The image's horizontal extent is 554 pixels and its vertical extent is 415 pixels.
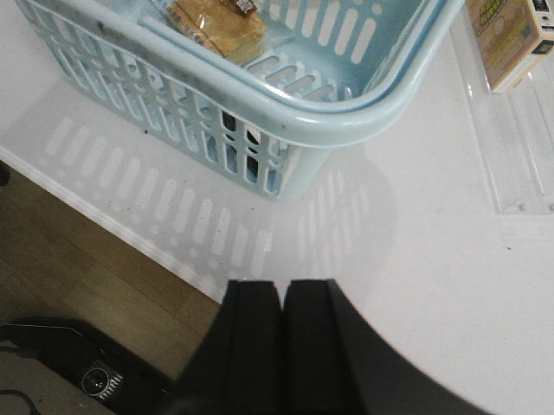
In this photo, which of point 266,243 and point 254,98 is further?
point 266,243

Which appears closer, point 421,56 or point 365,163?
point 421,56

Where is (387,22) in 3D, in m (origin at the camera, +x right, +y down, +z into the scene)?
(0.098, -0.152, 0.373)

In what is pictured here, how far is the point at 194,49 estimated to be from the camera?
216mm

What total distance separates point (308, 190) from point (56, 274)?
94.5cm

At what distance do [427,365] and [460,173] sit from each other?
189mm

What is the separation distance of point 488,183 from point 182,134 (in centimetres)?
30.1

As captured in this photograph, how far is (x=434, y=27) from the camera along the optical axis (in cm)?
24.4

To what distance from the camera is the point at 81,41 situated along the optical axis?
0.30 metres

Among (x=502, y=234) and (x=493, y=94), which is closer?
(x=502, y=234)

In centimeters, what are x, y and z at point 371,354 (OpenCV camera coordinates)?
(1.8, 2.9, 7.8)

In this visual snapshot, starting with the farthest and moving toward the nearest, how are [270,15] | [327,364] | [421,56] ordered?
1. [270,15]
2. [421,56]
3. [327,364]

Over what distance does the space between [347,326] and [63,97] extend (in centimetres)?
40.7

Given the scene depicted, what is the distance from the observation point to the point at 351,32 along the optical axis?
0.41m

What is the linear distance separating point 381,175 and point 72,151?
0.950ft

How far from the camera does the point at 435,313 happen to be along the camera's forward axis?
0.37 metres

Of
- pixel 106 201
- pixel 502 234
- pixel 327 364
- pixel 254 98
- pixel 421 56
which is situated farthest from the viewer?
pixel 502 234

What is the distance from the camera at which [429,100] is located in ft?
1.51

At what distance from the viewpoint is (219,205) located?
38.5 cm

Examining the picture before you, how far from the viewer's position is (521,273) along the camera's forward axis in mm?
392

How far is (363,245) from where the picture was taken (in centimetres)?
38.5

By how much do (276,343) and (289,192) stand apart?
10.85 inches

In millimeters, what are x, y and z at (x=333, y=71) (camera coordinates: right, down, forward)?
(62, -132, 448)
